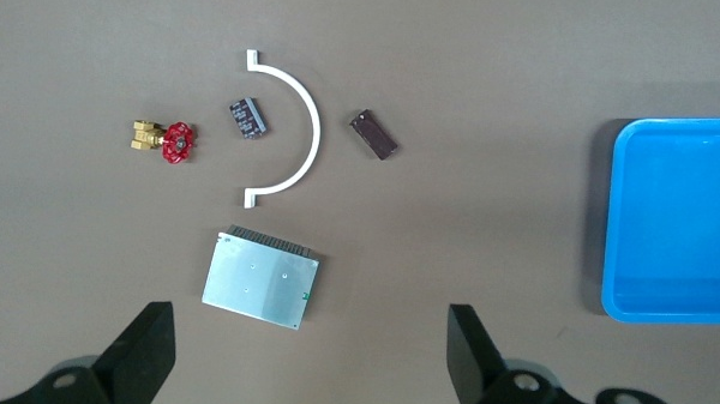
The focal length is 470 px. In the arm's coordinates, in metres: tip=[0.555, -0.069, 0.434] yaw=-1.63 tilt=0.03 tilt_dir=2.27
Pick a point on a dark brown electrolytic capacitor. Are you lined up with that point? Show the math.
Dark brown electrolytic capacitor: pixel (364, 124)
Spot straight below the gripper: (338, 166)
Gap right in the picture: about 0.033 m
Gap up in the picture: about 0.054 m
Picture right, in the arm's axes = (cos(yaw), sin(yaw)) = (cos(-1.63), sin(-1.63)) = (-0.059, -0.998)
Picture up, in the arm's axes = (-sin(yaw), cos(yaw)) = (0.998, -0.059)
Move = gap right * picture right + gap up * picture up = 0.033 * (-0.059, -0.998) + 0.054 * (0.998, -0.059) = (0.052, -0.036) m
Goal = tip + move = (0.555, -0.069) + (0.052, -0.036) = (0.607, -0.105) m
Distance to move = sqrt(0.052^2 + (-0.036)^2) = 0.063 m
Lined up (within 0.02 m)? 0.063 >= 0.02, so no
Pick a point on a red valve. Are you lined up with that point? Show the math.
Red valve: pixel (177, 142)
Spot straight below the gripper: (338, 166)
Gap right in the picture: about -0.196 m
Gap up in the picture: about 0.038 m
Picture right, in the arm's axes = (cos(yaw), sin(yaw)) = (cos(-1.63), sin(-1.63)) = (-0.059, -0.998)
Picture up, in the arm's axes = (-sin(yaw), cos(yaw)) = (0.998, -0.059)
Move = gap right * picture right + gap up * picture up = -0.196 * (-0.059, -0.998) + 0.038 * (0.998, -0.059) = (0.049, 0.193) m
Goal = tip + move = (0.555, -0.069) + (0.049, 0.193) = (0.604, 0.124) m
Distance to move = sqrt(0.049^2 + 0.193^2) = 0.199 m
Lined up (within 0.02 m)? 0.199 >= 0.02, so no
